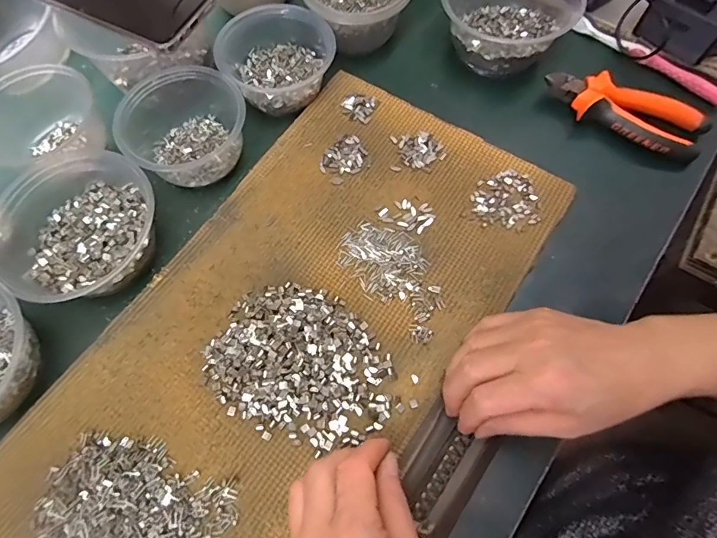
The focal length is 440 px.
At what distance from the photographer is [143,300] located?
37.6cm

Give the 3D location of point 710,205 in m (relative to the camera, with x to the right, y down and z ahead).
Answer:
(0.339, -0.061, 0.439)

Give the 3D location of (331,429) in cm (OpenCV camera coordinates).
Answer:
(-2.0, 12.0, 32.9)

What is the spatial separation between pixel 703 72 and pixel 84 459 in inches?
26.28

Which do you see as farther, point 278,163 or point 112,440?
point 278,163

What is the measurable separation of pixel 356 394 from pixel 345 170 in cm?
21.0

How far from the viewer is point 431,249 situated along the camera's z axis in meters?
0.391

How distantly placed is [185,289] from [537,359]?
0.285 metres

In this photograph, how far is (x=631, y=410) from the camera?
0.271 m

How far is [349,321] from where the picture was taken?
1.189ft

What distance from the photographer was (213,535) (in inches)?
11.94

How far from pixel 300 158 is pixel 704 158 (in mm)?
425

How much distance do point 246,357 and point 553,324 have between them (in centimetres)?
22.4

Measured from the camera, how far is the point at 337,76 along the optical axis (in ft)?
1.555

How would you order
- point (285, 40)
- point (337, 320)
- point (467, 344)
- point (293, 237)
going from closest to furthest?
point (467, 344)
point (337, 320)
point (293, 237)
point (285, 40)

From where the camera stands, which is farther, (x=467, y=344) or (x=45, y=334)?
(x=45, y=334)

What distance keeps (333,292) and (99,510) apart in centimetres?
22.9

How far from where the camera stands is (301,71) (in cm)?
45.1

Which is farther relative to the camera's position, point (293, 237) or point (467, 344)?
point (293, 237)

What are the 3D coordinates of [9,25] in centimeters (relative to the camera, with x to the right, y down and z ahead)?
(-40.5, -28.2, 49.8)

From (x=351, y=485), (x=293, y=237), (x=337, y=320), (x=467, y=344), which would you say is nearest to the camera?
(x=351, y=485)

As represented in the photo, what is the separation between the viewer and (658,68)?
47.1 cm

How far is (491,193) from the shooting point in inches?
16.10
